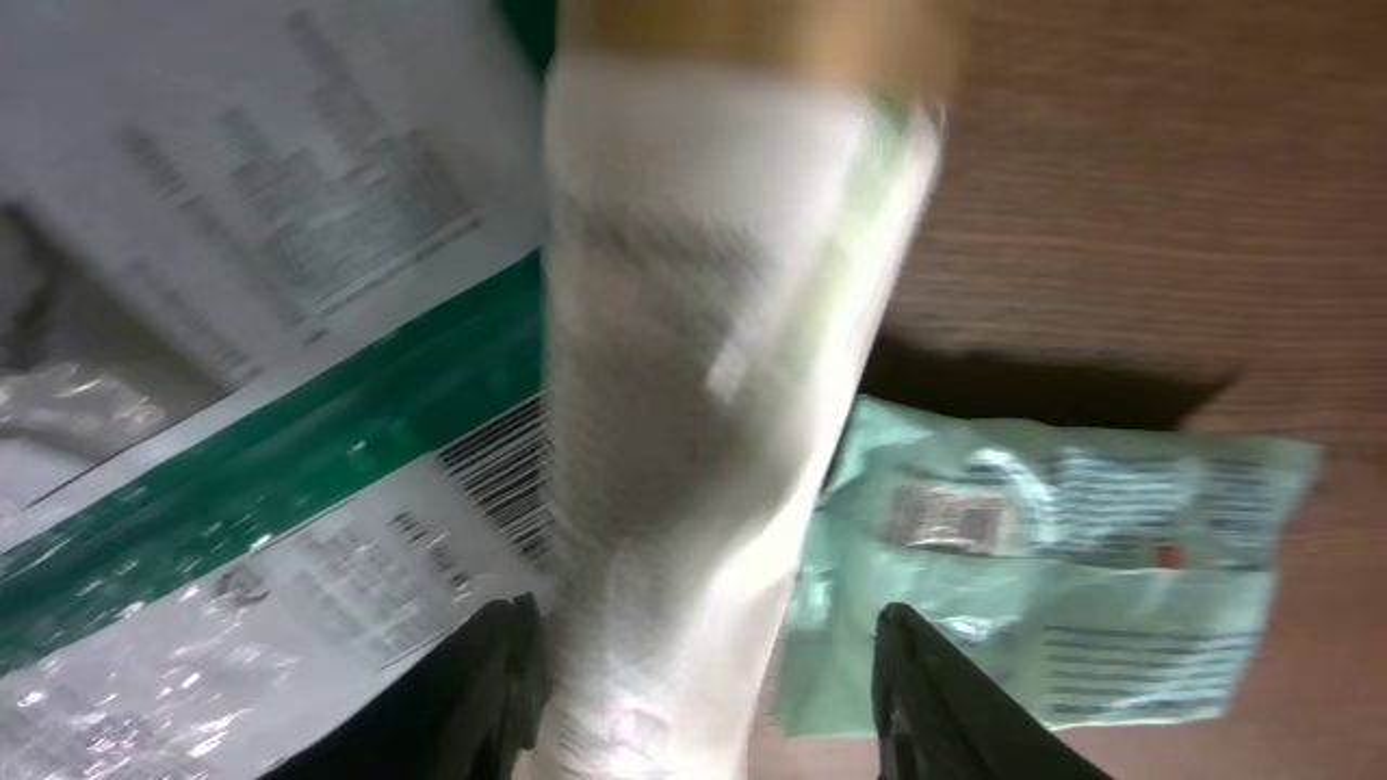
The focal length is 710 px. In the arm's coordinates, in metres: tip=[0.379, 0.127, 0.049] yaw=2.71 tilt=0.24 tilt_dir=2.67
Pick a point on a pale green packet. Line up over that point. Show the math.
Pale green packet: pixel (1071, 540)
Where the gripper would land: (668, 590)
Error right in the image ≈ 0.089 m
Error up in the image ≈ -0.019 m (as if seen from straight overhead; perspective puts the point's pixel above the landing spot)
Image right, in the arm's axes = (cos(yaw), sin(yaw)) = (cos(2.71), sin(2.71)) = (-0.908, 0.418)
Image up, in the arm's axes = (-sin(yaw), cos(yaw)) = (-0.418, -0.908)
Move = error right × image right + error up × image up = 0.089 × (-0.908, 0.418) + (-0.019) × (-0.418, -0.908) = (-0.073, 0.054) m
Target = tip + move = (0.379, 0.127) + (-0.073, 0.054) = (0.306, 0.181) m
Length of the move = √((-0.073)² + 0.054²) = 0.091 m
Already lined up (within 0.02 m)? 0.091 ≥ 0.02, so no
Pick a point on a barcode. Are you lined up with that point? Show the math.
Barcode: pixel (493, 458)
Where the gripper would land: (668, 590)
Error right in the image ≈ -0.024 m
Error up in the image ≈ 0.010 m
Image right, in the arm's axes = (cos(yaw), sin(yaw)) = (cos(2.71), sin(2.71)) = (-0.908, 0.418)
Image up, in the arm's axes = (-sin(yaw), cos(yaw)) = (-0.418, -0.908)
Move = error right × image right + error up × image up = -0.024 × (-0.908, 0.418) + 0.010 × (-0.418, -0.908) = (0.018, -0.019) m
Target = tip + move = (0.379, 0.127) + (0.018, -0.019) = (0.397, 0.108) m
Length of the move = √(0.018² + (-0.019)²) = 0.026 m
Lined up (within 0.02 m)? 0.026 ≥ 0.02, so no
